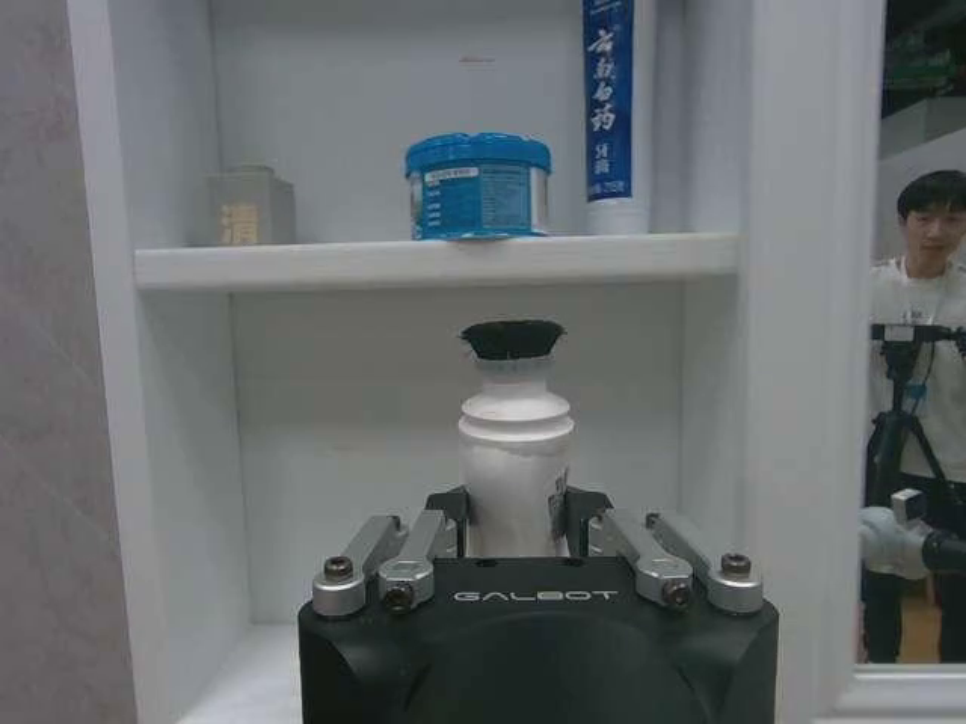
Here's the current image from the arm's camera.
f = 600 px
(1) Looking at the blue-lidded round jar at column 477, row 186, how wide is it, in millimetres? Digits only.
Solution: 58
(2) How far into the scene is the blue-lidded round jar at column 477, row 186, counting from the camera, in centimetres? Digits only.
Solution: 24.6
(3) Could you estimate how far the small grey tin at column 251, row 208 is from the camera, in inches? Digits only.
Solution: 11.3
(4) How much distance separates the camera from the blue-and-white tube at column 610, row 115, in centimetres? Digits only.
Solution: 30.3
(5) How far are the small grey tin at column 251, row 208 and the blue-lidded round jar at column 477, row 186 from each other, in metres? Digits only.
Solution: 0.117
